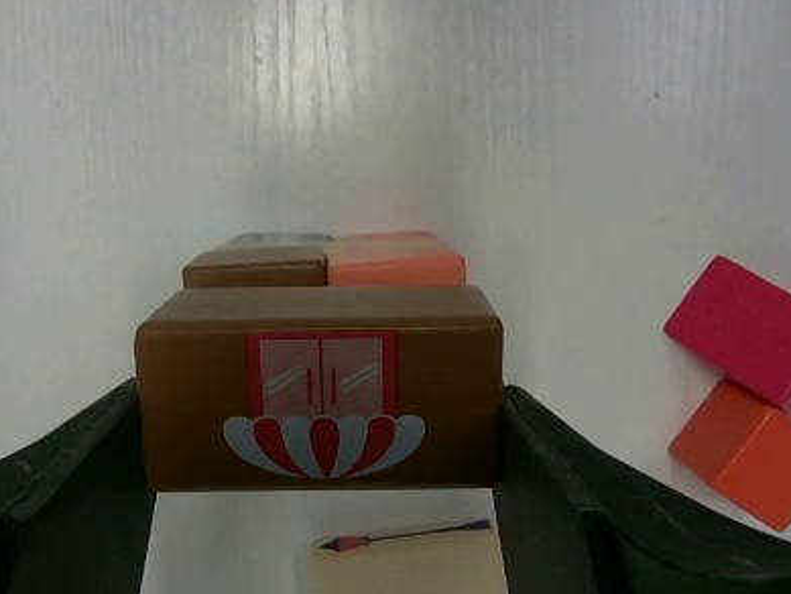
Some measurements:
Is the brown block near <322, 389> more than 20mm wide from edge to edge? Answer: yes
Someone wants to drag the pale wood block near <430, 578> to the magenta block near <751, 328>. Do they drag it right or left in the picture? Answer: right
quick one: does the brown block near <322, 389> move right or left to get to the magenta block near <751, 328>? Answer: right
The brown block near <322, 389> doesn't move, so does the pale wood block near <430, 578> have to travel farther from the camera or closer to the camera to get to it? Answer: closer
